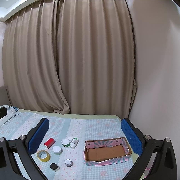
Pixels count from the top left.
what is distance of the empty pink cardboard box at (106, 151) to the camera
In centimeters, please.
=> Approx. 55.0 centimeters
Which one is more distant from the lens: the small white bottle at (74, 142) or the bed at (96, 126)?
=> The bed
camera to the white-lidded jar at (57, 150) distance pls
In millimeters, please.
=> Approx. 503 millimeters
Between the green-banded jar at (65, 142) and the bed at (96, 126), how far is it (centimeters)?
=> Approx. 39.0 centimeters
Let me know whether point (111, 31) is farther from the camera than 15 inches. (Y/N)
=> Y
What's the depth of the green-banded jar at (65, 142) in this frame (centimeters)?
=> Approx. 58.3 centimeters
